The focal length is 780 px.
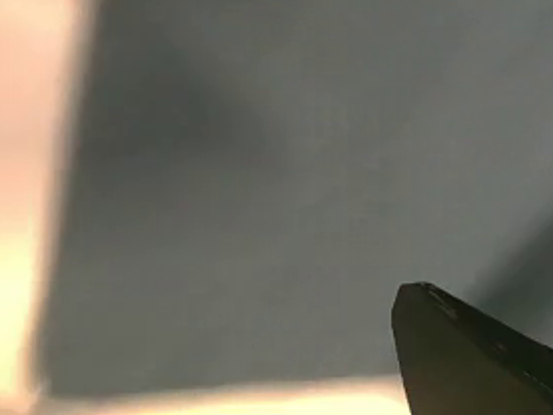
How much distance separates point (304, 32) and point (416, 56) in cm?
2.9

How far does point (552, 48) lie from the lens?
19.3 cm

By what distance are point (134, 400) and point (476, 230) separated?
0.109m

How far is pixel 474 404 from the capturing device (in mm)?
113

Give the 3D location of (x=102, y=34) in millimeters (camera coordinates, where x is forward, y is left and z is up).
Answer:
(163, 37, 37)

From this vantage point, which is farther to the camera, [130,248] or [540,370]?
[130,248]

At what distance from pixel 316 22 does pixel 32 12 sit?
6.1 cm

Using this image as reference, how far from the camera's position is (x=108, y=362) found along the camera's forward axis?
217mm

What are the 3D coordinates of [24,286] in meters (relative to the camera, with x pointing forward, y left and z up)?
(0.195, 0.065, -0.020)

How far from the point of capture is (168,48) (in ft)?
0.552

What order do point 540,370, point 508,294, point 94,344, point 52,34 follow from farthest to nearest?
point 508,294 > point 94,344 > point 52,34 > point 540,370

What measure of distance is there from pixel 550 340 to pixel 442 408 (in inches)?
5.57

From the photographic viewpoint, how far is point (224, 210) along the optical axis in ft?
0.645

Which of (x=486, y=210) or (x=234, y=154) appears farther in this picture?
(x=486, y=210)

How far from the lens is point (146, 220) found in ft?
0.631

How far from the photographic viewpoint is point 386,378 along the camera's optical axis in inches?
9.78

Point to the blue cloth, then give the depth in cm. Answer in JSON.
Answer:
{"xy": [408, 22], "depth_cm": 18.0}

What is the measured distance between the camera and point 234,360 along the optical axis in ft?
0.749
